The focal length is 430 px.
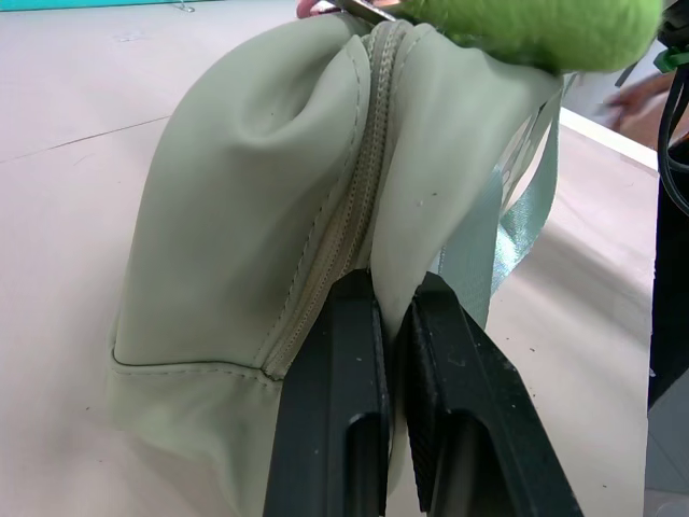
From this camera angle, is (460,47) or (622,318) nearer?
(460,47)

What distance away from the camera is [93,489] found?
0.140 meters

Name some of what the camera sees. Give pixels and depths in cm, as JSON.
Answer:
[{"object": "zipper", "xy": [355, 206], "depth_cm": 9.3}, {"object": "pouch", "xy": [237, 214], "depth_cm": 8.9}]

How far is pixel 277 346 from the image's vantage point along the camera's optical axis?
10.5 centimetres

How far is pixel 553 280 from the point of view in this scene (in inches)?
12.33

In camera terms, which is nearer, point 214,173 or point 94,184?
point 214,173

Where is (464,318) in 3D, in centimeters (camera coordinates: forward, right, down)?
(6.8, 1.9, 1.0)

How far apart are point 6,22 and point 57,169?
0.222 m

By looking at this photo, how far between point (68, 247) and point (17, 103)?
0.495 ft

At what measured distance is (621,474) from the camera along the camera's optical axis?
8.16 inches

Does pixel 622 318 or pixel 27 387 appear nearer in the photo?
pixel 27 387

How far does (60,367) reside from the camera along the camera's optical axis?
16.7 cm

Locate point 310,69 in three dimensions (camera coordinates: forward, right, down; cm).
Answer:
(9.4, -0.8, -4.3)

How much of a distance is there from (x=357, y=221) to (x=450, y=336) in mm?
37

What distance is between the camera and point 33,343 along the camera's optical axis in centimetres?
17.1

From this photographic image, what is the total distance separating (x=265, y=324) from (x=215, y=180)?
37 millimetres

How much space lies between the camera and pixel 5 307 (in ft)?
0.588

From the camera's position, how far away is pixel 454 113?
79 mm
